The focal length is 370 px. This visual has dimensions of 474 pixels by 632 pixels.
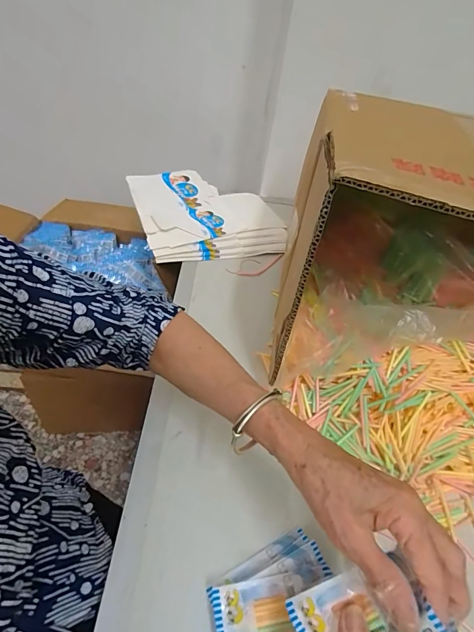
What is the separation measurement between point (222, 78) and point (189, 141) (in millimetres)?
205

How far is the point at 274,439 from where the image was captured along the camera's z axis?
276mm

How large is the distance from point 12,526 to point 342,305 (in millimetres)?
373

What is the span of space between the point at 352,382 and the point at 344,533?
23.9cm

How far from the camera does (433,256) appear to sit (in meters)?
0.479

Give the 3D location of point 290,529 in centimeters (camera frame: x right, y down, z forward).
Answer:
(5.2, 20.9, 36.2)

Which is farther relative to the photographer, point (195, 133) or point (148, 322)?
point (195, 133)

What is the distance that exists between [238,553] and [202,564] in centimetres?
3.4

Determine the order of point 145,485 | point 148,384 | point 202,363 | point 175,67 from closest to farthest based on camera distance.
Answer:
point 202,363 → point 145,485 → point 148,384 → point 175,67

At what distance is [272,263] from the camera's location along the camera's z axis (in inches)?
26.06

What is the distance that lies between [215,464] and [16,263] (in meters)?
0.273

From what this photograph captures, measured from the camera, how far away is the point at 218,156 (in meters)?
1.092

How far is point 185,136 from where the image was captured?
42.86 inches

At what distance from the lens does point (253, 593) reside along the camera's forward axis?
305mm

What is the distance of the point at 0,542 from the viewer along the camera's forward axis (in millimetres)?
264

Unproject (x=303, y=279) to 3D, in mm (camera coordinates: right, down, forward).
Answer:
(60, -33, 336)

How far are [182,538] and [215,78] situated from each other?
102.5cm

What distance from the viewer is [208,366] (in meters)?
0.323

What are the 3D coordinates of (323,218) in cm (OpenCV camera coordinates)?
(7.0, -7.8, 29.6)

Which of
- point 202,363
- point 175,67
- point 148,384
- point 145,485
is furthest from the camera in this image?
point 175,67

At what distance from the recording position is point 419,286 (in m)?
0.487

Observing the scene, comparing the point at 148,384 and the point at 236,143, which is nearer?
the point at 148,384
